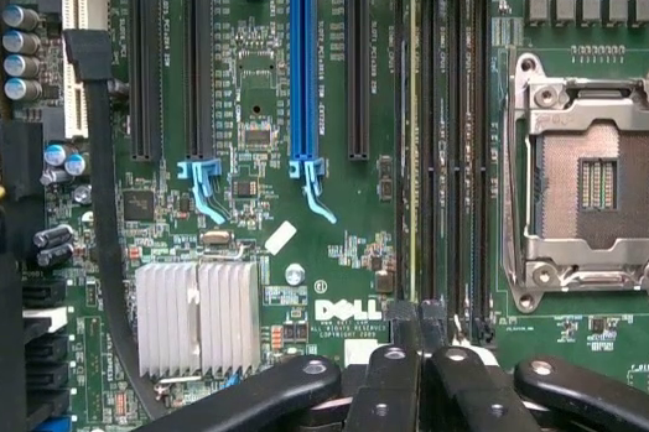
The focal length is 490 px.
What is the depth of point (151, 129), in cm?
18.5
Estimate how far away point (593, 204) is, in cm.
19.3
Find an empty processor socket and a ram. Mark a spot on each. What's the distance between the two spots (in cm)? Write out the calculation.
Empty processor socket: at (598, 178), depth ≈ 19.3 cm
Ram: at (413, 118), depth ≈ 19.0 cm
Offset across the image ≈ 7.8 cm
Depth offset = 19.3 - 19.0 = 0.3 cm
Total distance = sqrt(offset across the image^2 + depth offset^2) = sqrt(7.8^2 + 0.3^2) = 7.8 cm
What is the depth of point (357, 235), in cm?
19.4
